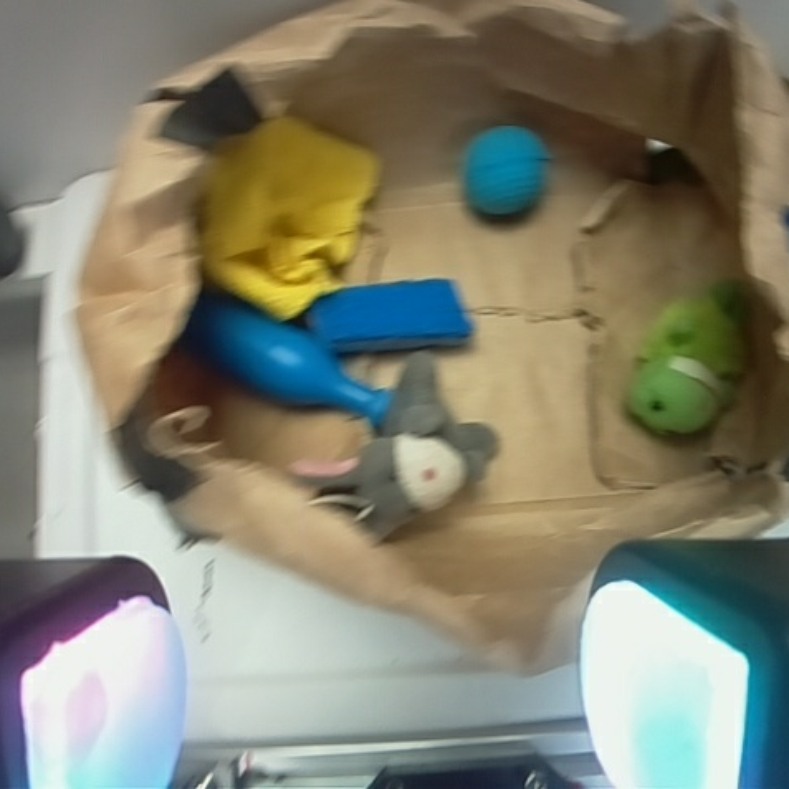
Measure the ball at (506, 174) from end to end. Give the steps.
Real size ~ 4.0 cm
Edges: (506, 126), (506, 215)
Apparent size = 215 - 126 = 89 px
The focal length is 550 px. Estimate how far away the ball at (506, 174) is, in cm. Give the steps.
Depth = focal length * real size / apparent size = 550 * 4.0 / 89 = 24.7 cm
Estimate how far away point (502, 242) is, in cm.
27.3
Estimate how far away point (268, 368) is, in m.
0.240
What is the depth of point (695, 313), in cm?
23.0
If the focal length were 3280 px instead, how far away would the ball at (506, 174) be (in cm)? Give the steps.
Depth = focal length * real size / apparent size = 3280 * 4.0 / 89 = 147.4 cm
